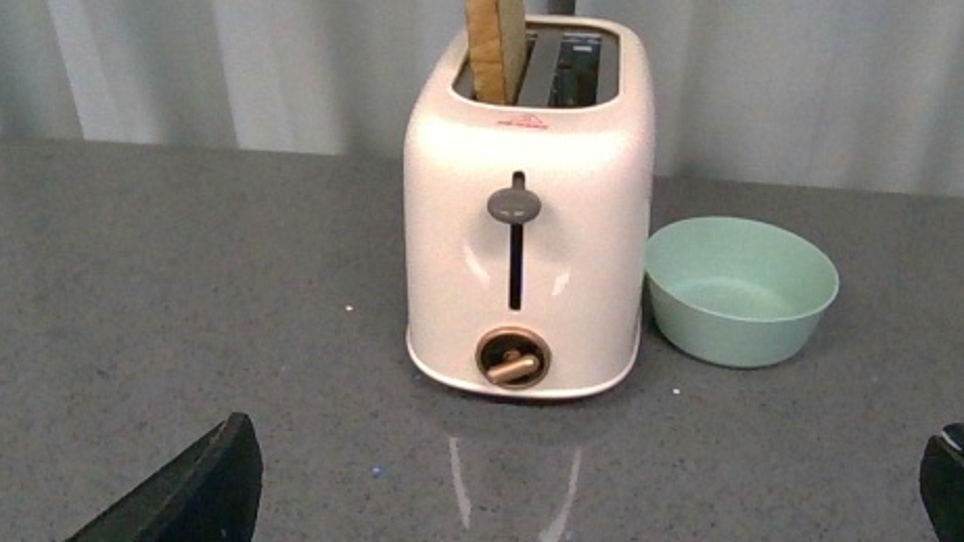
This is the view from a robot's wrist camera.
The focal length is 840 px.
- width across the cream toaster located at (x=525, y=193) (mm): 121
